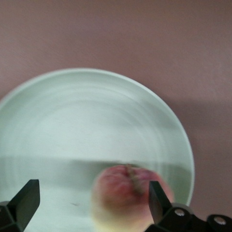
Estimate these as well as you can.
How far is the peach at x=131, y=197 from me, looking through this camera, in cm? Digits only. 16.5
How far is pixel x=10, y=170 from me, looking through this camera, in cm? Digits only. 20.2
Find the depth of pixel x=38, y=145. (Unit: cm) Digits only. 20.3
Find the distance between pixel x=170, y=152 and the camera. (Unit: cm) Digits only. 20.6
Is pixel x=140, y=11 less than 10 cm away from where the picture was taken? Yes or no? No.
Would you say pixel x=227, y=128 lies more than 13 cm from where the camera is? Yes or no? Yes.
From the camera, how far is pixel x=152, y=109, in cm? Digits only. 19.6
